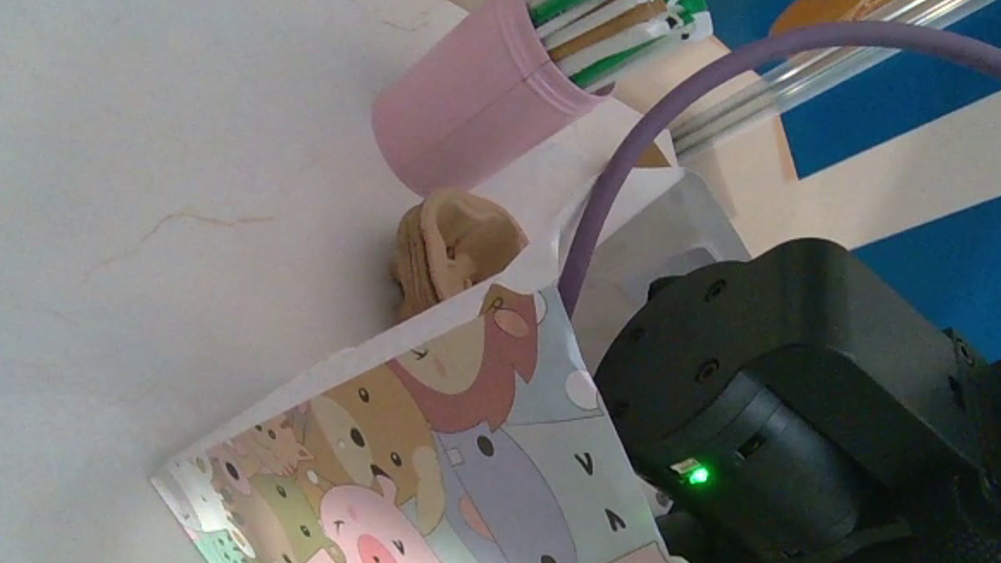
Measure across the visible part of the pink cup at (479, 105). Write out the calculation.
True size ≈ 9.5 cm
Endpoints: (438, 44), (516, 158)
Size in pixels = √((516 - 438)² + (158 - 44)²) = 138 px
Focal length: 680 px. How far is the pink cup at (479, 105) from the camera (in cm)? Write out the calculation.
Distance = focal length × true size / size in pixels = 680 × 9.5 / 138 = 46.8 cm
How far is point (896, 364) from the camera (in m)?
0.139
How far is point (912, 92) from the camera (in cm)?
77.3
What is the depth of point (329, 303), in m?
0.446
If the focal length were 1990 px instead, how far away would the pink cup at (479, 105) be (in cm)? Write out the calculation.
Distance = focal length × true size / size in pixels = 1990 × 9.5 / 138 = 137.0 cm
